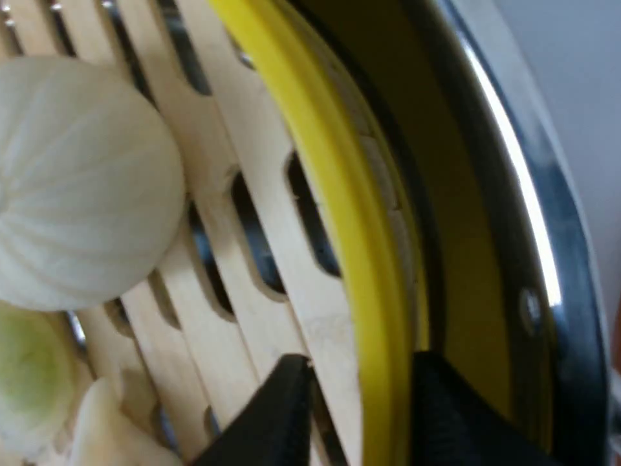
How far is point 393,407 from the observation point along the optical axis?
8.7 cm

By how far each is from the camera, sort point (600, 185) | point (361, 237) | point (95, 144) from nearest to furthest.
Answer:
1. point (361, 237)
2. point (95, 144)
3. point (600, 185)

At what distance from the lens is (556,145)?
8.7 centimetres

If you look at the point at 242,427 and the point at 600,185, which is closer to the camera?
the point at 242,427

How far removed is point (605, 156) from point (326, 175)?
98mm

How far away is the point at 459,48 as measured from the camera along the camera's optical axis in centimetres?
8.8

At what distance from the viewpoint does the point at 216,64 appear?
13.1 cm

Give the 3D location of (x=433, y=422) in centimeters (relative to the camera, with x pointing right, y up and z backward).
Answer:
(1.9, -3.0, -9.1)

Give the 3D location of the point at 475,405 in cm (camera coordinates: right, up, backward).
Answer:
(2.6, -2.7, -9.0)

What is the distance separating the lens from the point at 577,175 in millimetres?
151

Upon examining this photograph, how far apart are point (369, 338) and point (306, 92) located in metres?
0.037

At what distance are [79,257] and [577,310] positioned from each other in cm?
8.7

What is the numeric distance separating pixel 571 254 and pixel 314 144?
42 mm

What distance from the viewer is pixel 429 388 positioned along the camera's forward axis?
0.321 ft

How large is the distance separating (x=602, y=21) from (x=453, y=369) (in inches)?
3.99

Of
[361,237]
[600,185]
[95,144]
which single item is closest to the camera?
[361,237]

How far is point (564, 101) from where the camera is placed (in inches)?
5.94

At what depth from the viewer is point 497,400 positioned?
0.106 m

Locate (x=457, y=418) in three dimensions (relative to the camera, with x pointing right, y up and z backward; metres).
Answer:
(0.022, -0.028, -0.087)

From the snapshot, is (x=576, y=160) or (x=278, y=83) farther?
(x=576, y=160)

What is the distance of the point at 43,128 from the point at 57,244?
21 mm

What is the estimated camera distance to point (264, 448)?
0.267 feet

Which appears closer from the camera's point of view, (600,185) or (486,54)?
(486,54)
